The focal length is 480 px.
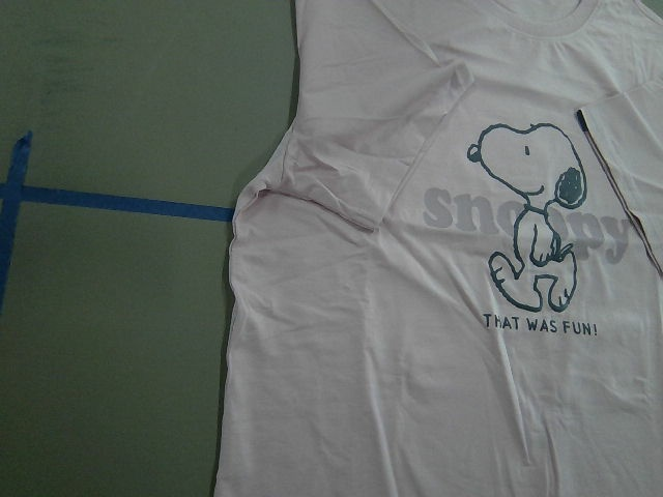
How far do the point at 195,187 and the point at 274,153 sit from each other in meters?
0.06

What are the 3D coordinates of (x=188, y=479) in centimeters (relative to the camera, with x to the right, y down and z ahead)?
(-9.0, 14.3, 30.1)

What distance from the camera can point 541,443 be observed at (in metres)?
0.37

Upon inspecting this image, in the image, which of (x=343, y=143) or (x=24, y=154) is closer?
(x=24, y=154)

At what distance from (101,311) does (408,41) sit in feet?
1.05

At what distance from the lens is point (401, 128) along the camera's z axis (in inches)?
15.46

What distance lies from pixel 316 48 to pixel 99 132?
17.6cm

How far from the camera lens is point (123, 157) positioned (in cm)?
32.7

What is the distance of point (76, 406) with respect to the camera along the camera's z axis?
291mm

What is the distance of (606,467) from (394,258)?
0.801 feet

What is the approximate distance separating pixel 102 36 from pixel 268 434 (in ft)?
0.98

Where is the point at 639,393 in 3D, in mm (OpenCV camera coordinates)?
(262, 122, 408)

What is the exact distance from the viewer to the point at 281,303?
337 mm

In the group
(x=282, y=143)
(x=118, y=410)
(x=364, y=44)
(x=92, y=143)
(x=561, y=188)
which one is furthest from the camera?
(x=561, y=188)

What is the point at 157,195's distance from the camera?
329mm

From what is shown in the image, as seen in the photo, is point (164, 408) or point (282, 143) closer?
point (164, 408)

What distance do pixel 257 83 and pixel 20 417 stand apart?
0.891 feet

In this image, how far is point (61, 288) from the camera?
30.1cm

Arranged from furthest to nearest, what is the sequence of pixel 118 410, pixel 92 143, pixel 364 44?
pixel 364 44
pixel 92 143
pixel 118 410

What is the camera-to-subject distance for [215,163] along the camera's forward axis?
13.55 inches

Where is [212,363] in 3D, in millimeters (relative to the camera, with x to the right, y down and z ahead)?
(-79, 74, 318)

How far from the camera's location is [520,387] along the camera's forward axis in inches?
14.88

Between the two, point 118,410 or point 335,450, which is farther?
point 335,450
